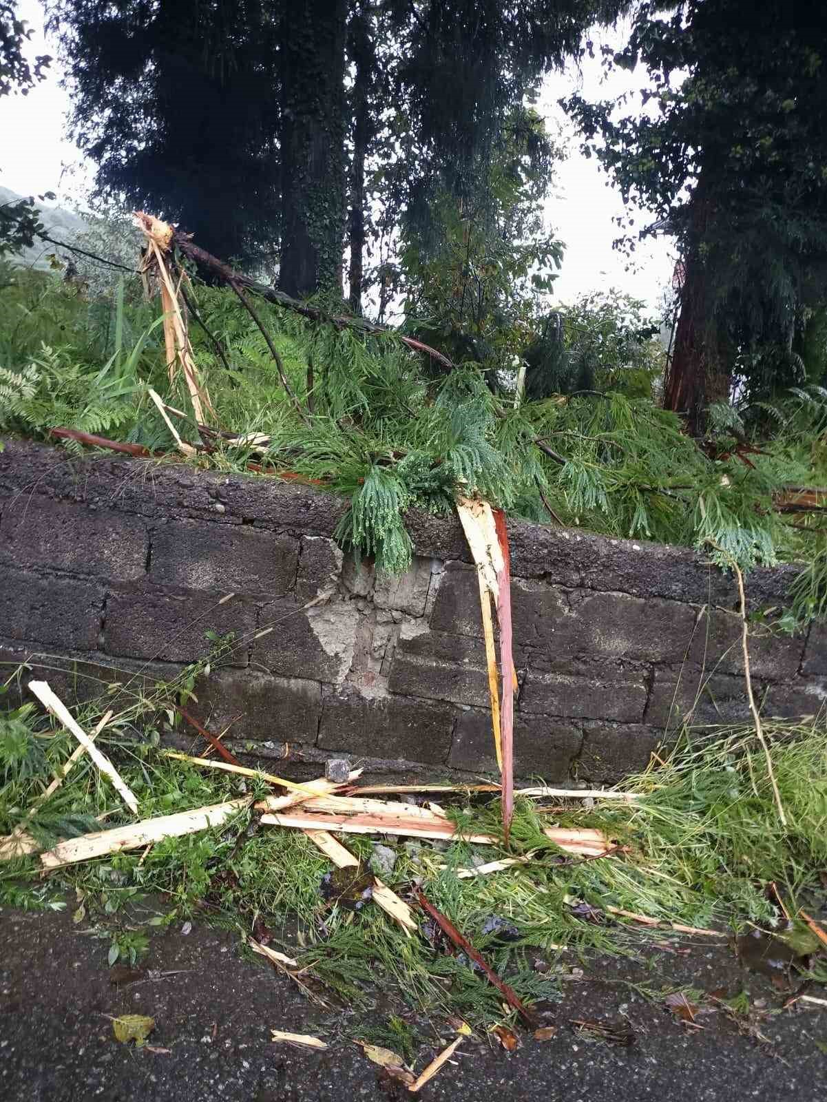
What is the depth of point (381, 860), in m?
2.322
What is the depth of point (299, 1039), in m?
1.688
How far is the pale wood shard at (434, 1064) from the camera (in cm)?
166.0
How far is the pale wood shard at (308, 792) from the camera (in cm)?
246.7
